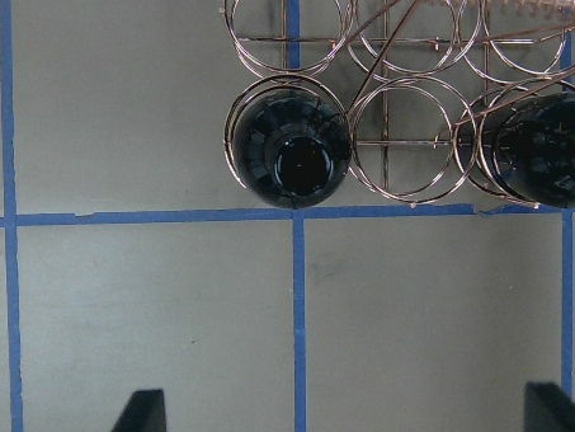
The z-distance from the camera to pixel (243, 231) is 20.0 in.
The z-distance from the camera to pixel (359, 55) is 19.4 in.
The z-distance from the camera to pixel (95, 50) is 19.3 in.
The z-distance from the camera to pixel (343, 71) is 19.5 in.
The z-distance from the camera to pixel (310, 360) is 20.4 in.
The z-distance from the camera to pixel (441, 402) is 20.7 in.
